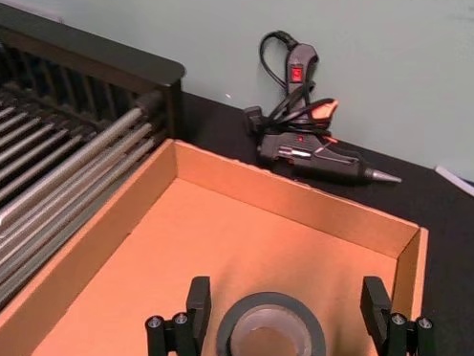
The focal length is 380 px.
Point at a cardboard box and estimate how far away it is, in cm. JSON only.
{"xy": [196, 212], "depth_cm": 29.5}
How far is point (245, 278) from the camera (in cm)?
25.8
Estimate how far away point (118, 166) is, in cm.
25.9
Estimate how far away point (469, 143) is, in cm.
32.7
